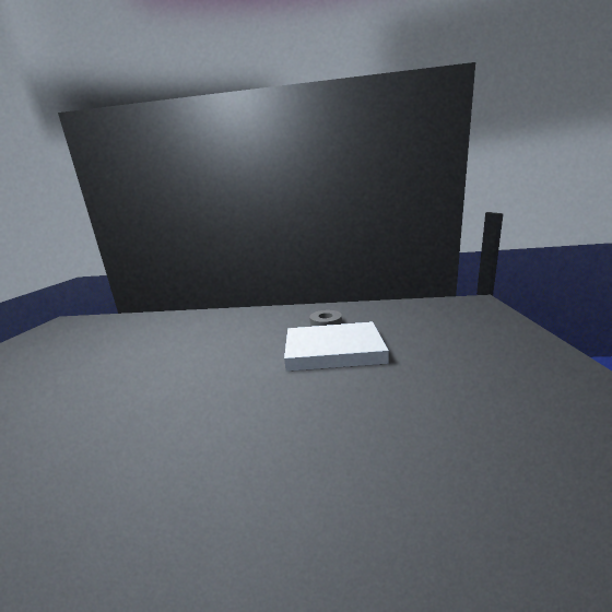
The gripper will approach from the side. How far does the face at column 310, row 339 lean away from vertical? 90 degrees.
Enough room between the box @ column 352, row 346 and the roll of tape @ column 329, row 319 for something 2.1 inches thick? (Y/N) N.
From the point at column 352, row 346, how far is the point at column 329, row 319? 5.7 inches.
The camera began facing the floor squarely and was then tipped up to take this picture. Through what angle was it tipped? 71 degrees.
